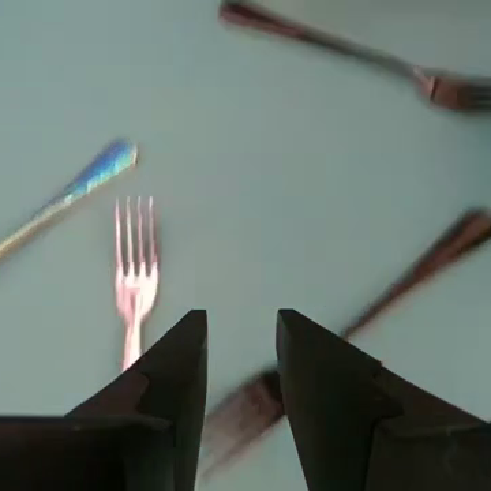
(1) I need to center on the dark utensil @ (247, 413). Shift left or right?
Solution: Right.
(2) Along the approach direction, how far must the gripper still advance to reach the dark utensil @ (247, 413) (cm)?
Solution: About 8.5 cm.
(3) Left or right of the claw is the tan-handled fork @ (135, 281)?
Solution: Left.
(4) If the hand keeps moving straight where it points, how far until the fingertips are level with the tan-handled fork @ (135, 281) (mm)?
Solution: About 128 mm.
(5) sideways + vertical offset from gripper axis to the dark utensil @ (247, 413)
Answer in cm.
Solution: 1.4 cm right; 9.9 cm down.
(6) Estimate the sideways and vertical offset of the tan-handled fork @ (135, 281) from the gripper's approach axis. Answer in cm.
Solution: 4.6 cm left; 4.5 cm down.
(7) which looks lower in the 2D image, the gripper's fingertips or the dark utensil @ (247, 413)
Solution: The dark utensil @ (247, 413).
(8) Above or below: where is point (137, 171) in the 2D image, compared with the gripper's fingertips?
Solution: Above.
